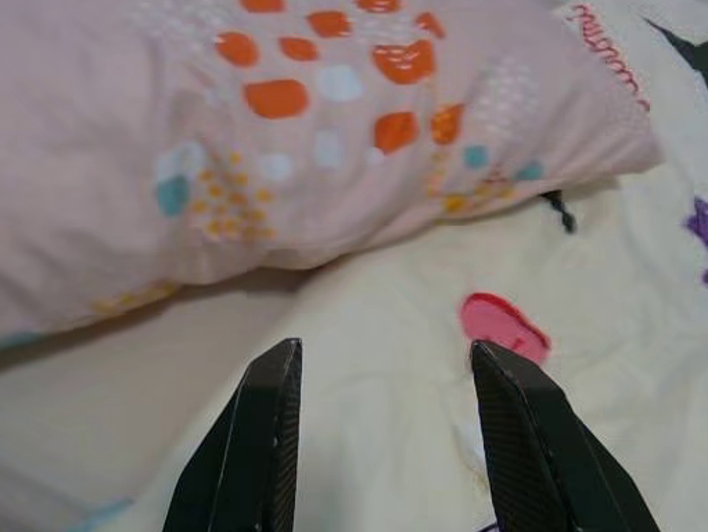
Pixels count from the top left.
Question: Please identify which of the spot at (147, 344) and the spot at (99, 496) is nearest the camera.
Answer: The spot at (99, 496)

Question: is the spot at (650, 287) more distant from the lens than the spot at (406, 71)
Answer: Yes

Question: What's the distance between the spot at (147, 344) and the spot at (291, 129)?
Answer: 6.8 inches

